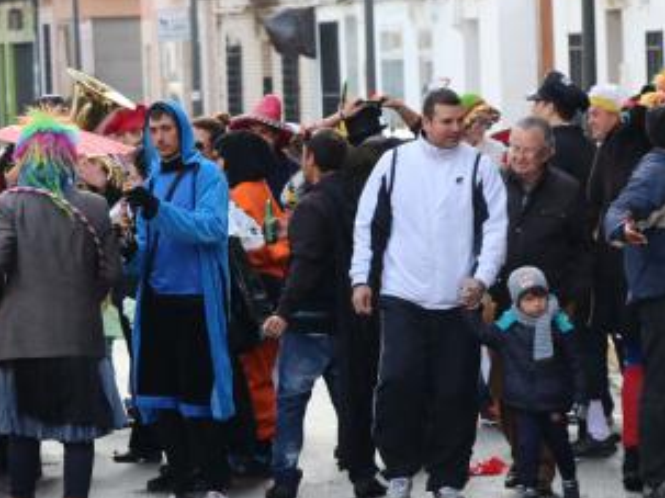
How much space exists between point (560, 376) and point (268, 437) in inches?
83.0

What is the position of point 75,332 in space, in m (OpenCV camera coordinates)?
(-1.02, 0.33, 12.06)

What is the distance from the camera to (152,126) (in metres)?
12.7

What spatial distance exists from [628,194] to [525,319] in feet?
2.74

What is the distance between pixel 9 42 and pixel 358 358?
62.8 meters

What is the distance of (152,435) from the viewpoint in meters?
15.0

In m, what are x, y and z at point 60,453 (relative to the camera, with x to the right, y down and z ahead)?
(-1.43, 1.07, 15.86)

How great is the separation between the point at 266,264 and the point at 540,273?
6.33 feet

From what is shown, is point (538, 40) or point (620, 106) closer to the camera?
point (620, 106)

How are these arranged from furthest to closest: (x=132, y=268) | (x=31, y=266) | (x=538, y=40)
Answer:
(x=538, y=40), (x=132, y=268), (x=31, y=266)

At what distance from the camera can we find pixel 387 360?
12.9m

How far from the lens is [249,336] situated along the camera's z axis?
13.4 m

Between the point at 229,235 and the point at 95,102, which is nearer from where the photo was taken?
the point at 229,235

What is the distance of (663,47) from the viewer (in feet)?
116

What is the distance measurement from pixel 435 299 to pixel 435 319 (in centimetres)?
10

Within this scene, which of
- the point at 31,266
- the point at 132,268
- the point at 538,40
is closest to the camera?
the point at 31,266

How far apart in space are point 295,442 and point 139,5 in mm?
56012

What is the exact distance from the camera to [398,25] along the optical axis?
4872 centimetres

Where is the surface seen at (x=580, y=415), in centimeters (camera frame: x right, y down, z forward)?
(120, 81, 1471)

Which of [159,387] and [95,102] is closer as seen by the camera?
[159,387]

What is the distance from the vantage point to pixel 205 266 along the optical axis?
1268cm

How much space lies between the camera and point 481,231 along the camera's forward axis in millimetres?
12706

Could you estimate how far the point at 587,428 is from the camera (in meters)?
14.7
